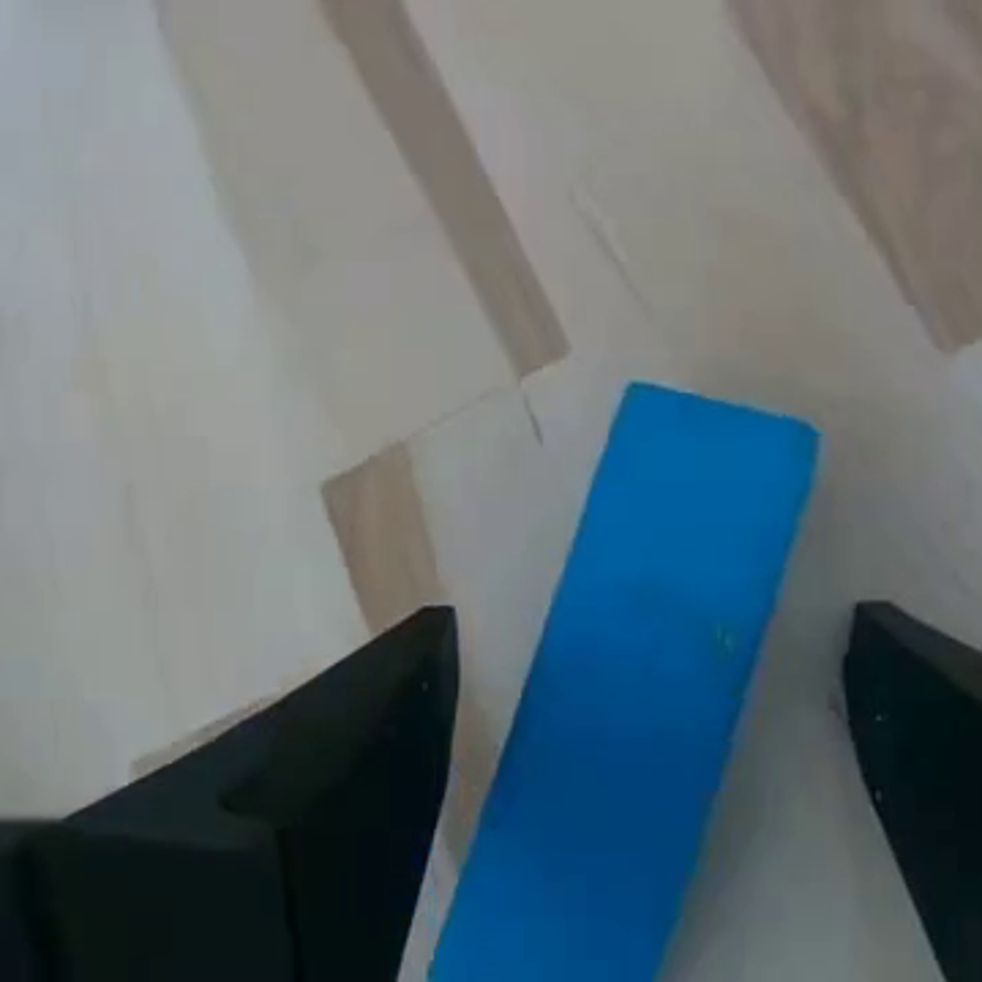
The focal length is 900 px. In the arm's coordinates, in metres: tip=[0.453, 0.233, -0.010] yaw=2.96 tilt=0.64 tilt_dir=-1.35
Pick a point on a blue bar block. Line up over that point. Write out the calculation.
Blue bar block: at (615, 751)
Spot straight below the gripper: (663, 650)
Offset right in the image ≈ -0.003 m
Offset up in the image ≈ -0.012 m
Image right, in the arm's axes = (cos(yaw), sin(yaw)) = (cos(2.96), sin(2.96)) = (-0.984, 0.181)
Image up, in the arm's axes = (-sin(yaw), cos(yaw)) = (-0.181, -0.984)
Move = offset right * image right + offset up * image up = -0.003 * (-0.984, 0.181) + (-0.012) * (-0.181, -0.984) = (0.005, 0.011) m
New position = tip + move = (0.453, 0.233) + (0.005, 0.011) = (0.458, 0.244) m
Distance to move = sqrt(0.005^2 + 0.011^2) = 0.012 m
Already lined up (within 0.02 m)? 0.012 < 0.02, so yes
